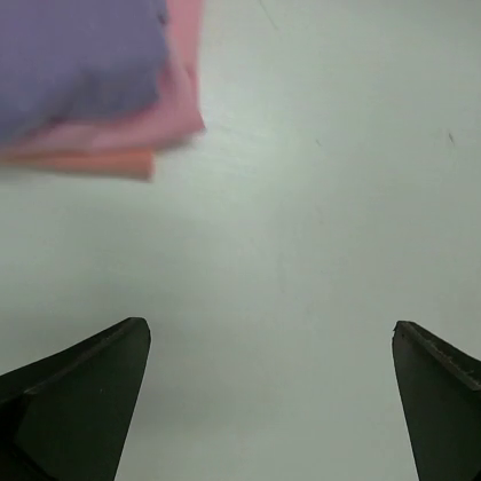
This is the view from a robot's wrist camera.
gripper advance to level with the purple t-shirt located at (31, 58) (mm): 172
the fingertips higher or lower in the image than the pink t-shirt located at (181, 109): lower
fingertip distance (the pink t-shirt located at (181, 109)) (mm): 204
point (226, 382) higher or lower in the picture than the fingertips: lower
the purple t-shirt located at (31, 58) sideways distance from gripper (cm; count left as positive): 13.9
